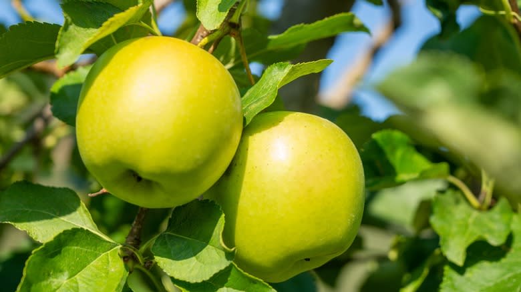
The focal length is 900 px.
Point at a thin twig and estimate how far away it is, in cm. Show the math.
Location: (243, 54)
Edges: (235, 29), (253, 85)
Apparent size = sqrt((253 - 235)^2 + (85 - 29)^2) = 59 px
True size: about 2.8 cm
Distance from the camera = focal length * true size / apparent size = 900 * 2.8 / 59 = 42.7 cm
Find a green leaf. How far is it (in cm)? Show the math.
Location: (317, 31)
Edges: (268, 44), (360, 21)
Apparent size = sqrt((360 - 268)^2 + (44 - 21)^2) = 95 px
True size: about 5.0 cm
Distance from the camera = focal length * true size / apparent size = 900 * 5.0 / 95 = 47.4 cm
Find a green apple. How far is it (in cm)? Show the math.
Location: (157, 121)
Edges: (147, 206), (168, 38)
Apparent size = sqrt((168 - 147)^2 + (206 - 38)^2) = 169 px
True size: about 6.8 cm
Distance from the camera = focal length * true size / apparent size = 900 * 6.8 / 169 = 36.2 cm
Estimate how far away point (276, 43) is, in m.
0.48
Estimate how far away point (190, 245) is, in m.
0.39
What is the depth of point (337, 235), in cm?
38.9
